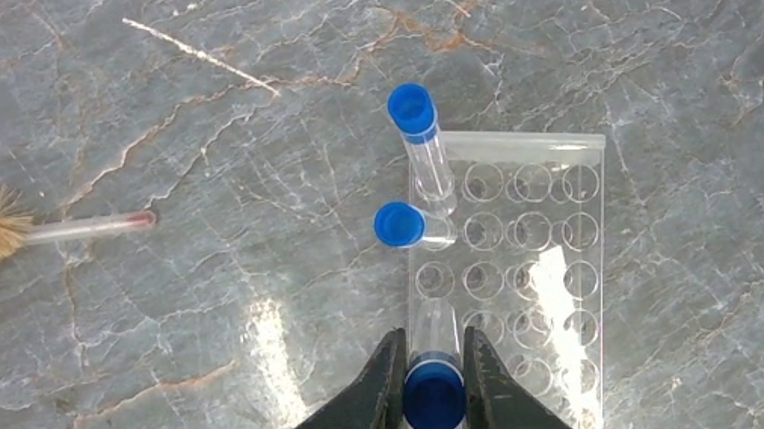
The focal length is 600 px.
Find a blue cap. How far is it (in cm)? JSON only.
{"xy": [400, 224], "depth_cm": 16.4}
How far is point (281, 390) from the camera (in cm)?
25.2
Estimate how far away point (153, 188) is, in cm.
24.5
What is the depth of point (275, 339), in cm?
25.1
